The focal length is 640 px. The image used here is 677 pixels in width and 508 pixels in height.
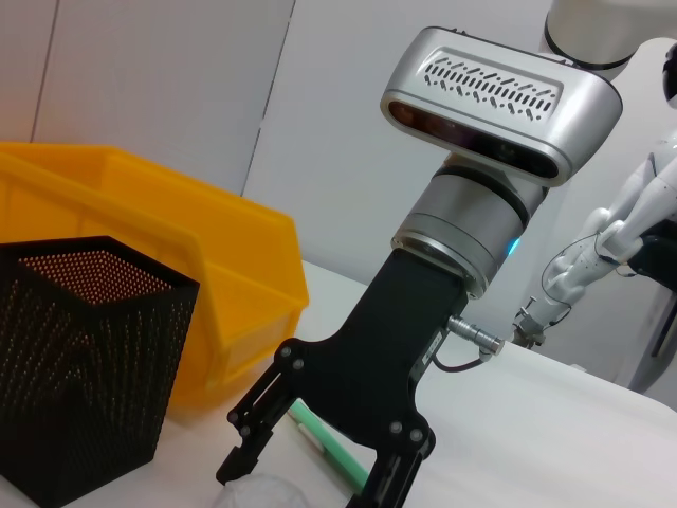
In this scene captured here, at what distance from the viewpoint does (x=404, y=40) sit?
0.825 metres

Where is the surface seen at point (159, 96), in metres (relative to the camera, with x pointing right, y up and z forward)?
(-0.169, 0.158, 0.638)

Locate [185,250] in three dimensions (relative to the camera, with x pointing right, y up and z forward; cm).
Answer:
(-8.8, 0.4, 39.1)

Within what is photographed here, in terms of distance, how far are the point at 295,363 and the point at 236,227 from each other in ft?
0.776

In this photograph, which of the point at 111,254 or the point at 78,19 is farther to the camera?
the point at 78,19

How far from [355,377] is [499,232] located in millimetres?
99

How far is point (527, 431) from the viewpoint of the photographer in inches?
22.24

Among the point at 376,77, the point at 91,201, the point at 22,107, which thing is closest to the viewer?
the point at 91,201

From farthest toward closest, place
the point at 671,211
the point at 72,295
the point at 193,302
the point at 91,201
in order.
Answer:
1. the point at 671,211
2. the point at 91,201
3. the point at 193,302
4. the point at 72,295

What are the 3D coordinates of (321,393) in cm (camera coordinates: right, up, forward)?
(-0.5, -6.3, 29.9)

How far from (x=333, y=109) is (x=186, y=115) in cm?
23.3

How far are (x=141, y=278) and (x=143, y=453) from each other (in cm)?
9.6

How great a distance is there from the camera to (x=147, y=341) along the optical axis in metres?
0.318

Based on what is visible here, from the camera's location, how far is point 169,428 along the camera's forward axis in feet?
1.331

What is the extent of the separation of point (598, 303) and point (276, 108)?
2067 mm

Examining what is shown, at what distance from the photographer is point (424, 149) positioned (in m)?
0.836

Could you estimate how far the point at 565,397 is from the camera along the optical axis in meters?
0.675

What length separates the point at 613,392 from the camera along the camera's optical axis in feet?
2.412

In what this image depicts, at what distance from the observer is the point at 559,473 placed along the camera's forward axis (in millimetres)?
507

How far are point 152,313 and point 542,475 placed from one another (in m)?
0.337

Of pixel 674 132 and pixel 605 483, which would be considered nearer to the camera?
pixel 605 483

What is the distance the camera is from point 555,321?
2.085m

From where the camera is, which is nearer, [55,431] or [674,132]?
[55,431]
